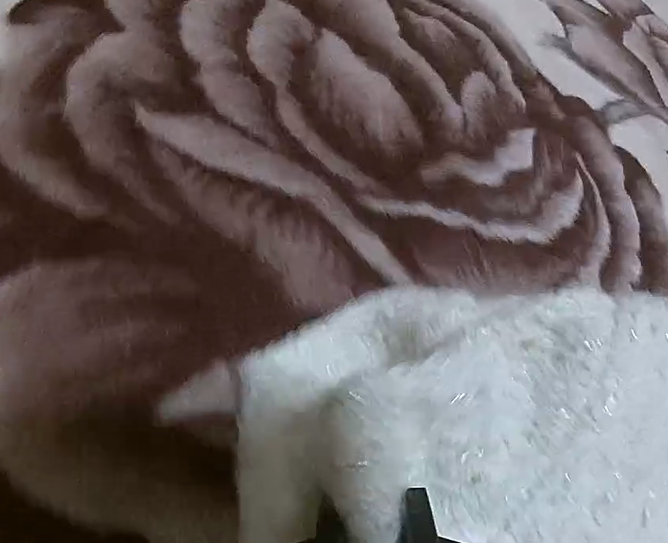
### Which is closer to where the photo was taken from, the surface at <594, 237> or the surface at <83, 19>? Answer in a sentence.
Comparing the surface at <594, 237> and the surface at <83, 19>, the smaller distance from the camera belongs to the surface at <83, 19>.

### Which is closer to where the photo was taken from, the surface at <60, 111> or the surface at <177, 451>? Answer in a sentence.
Comparing the surface at <60, 111> and the surface at <177, 451>, the smaller distance from the camera belongs to the surface at <177, 451>.

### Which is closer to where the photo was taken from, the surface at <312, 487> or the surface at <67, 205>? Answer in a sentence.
Comparing the surface at <312, 487> and the surface at <67, 205>, the smaller distance from the camera belongs to the surface at <312, 487>.

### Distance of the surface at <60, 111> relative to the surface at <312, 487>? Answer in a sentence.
A straight line from the surface at <312, 487> to the surface at <60, 111> would be 17.3 cm long.

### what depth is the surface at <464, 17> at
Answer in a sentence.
In this image, the depth of the surface at <464, 17> is roughly 28.7 cm.

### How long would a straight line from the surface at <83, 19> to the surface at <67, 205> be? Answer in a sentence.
A string stretched from the surface at <83, 19> to the surface at <67, 205> would measure 11.1 cm.

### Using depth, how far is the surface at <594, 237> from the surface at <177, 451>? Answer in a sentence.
distance from the surface at <594, 237> to the surface at <177, 451> is roughly 23.5 cm

